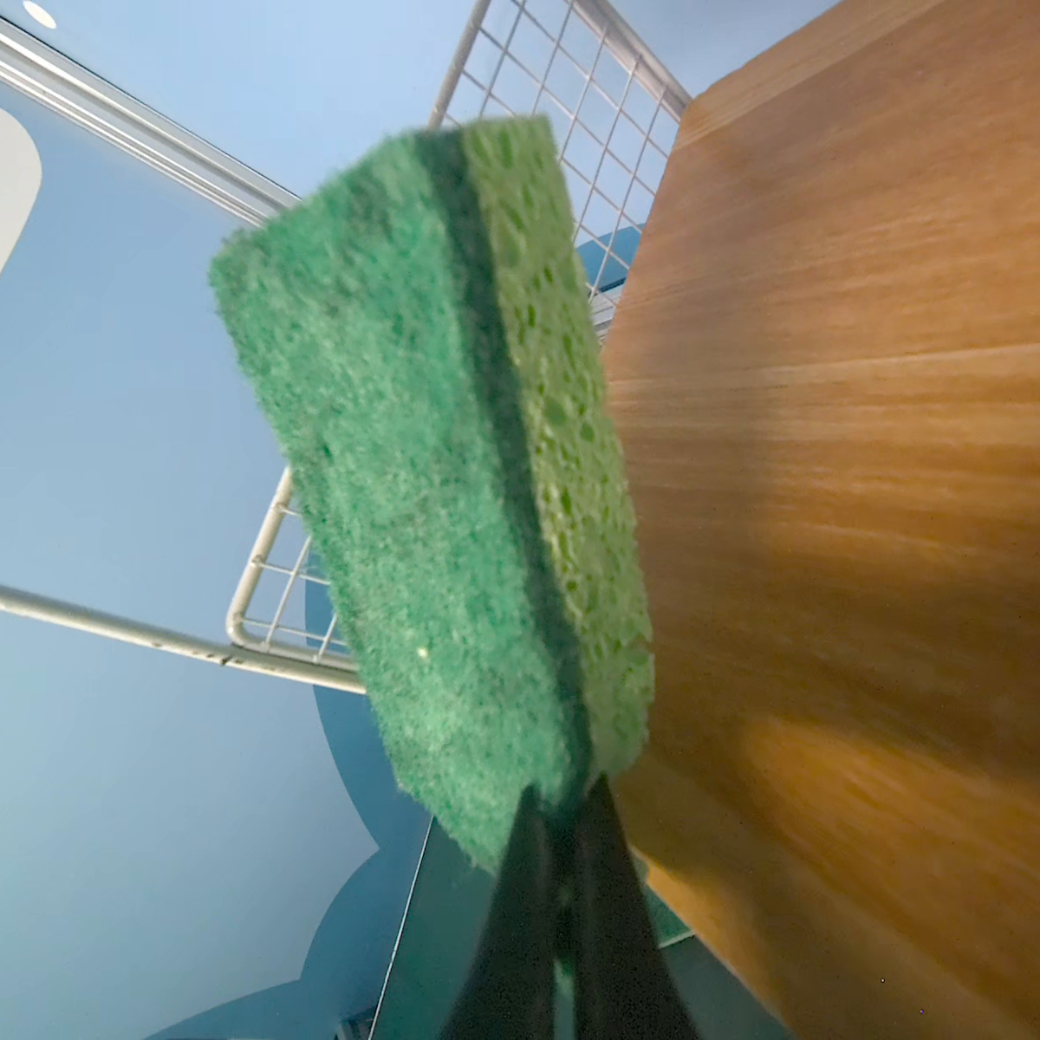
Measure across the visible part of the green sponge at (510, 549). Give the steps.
True span ≈ 7.8 cm
Edge pixels: (362, 160), (596, 775)
Apparent span = √((596 − 362)² + (775 − 160)²) = 658 px
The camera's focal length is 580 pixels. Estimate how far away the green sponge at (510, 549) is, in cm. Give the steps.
Depth = focal length × true span / apparent span = 580 × 7.8 / 658 = 6.9 cm
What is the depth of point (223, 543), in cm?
57.6
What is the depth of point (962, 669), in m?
0.08
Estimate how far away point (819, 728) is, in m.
0.09
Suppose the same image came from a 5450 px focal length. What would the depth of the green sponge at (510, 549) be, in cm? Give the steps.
Depth = focal length × true span / apparent span = 5450 × 7.8 / 658 = 64.6 cm
